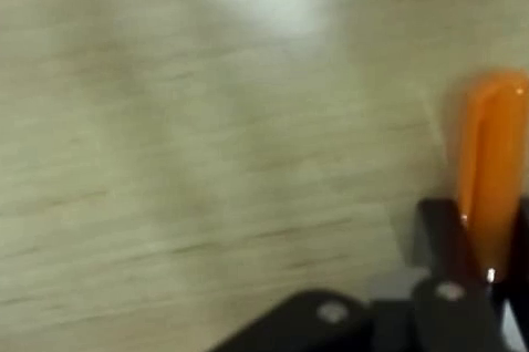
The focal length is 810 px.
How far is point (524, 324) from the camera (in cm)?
15.8
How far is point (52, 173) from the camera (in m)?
0.165
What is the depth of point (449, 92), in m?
0.158
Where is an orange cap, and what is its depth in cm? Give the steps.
Pixel: (498, 97)
Endpoints: (460, 170), (522, 177)
Apparent size = √((522 − 460)² + (177 − 170)²) = 62 px
Real size ≈ 1.2 cm
Depth = focal length × real size / apparent size = 810 × 1.2 / 62 = 15.7 cm
